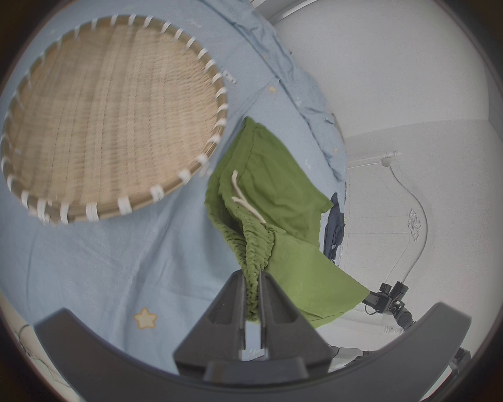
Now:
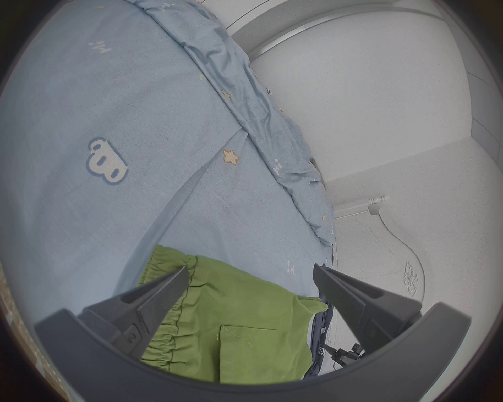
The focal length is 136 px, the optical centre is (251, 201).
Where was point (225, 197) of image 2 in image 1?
[271, 104]
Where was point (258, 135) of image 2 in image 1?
[286, 81]
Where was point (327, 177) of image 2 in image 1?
[347, 132]
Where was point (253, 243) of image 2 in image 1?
[285, 132]
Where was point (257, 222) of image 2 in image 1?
[287, 124]
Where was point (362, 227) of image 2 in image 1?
[374, 176]
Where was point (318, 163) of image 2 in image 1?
[338, 118]
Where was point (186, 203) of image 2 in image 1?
[257, 100]
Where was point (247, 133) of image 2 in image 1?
[279, 79]
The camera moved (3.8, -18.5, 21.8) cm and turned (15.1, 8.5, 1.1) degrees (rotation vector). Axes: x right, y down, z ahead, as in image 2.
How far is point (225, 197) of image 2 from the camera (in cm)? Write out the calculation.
In image 1: (271, 104)
Lens distortion: too large to triangulate
Depth by eye ≈ 21.1 cm
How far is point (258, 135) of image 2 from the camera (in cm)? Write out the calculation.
In image 1: (286, 81)
Lens distortion: too large to triangulate
Depth by eye ≈ 33.5 cm
